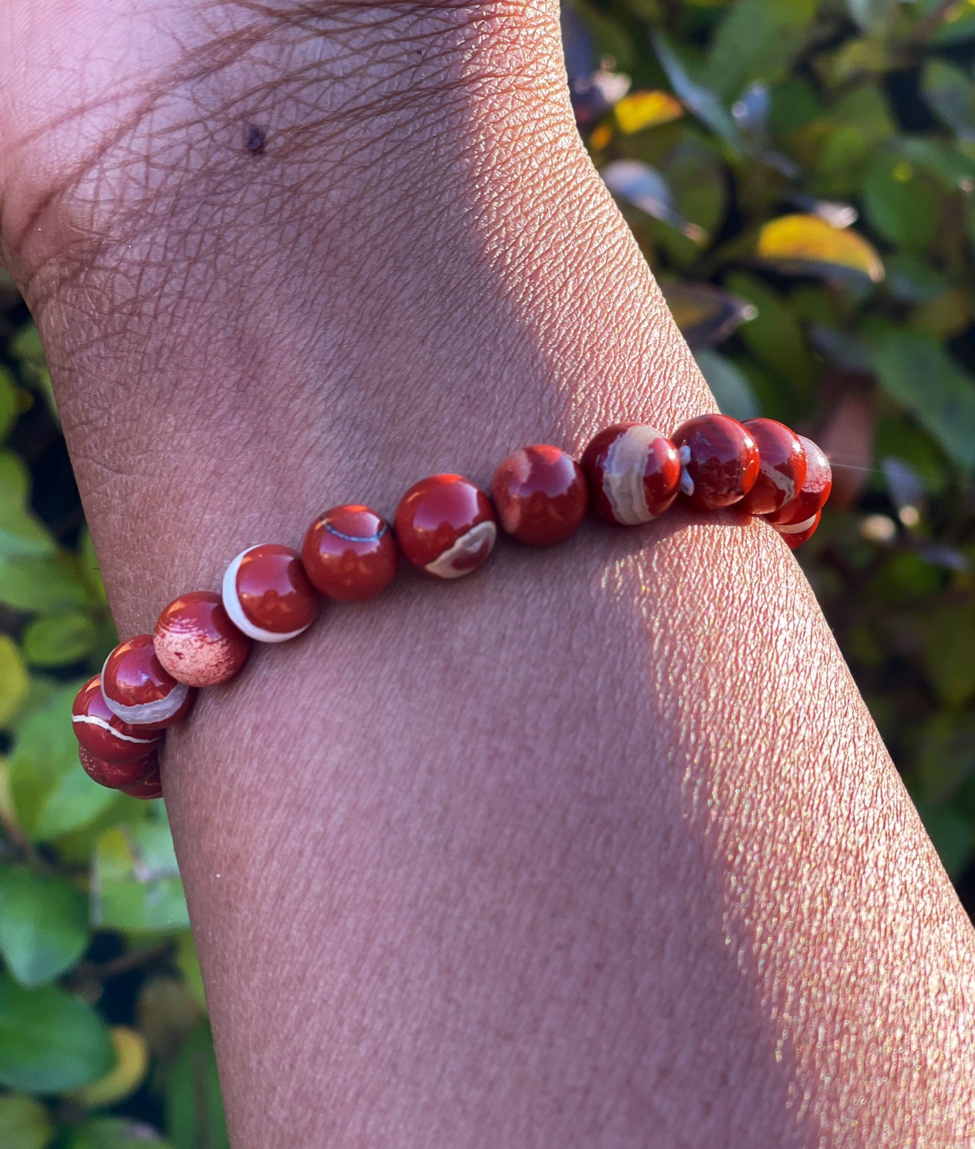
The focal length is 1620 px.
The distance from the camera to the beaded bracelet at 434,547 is 13 cm.
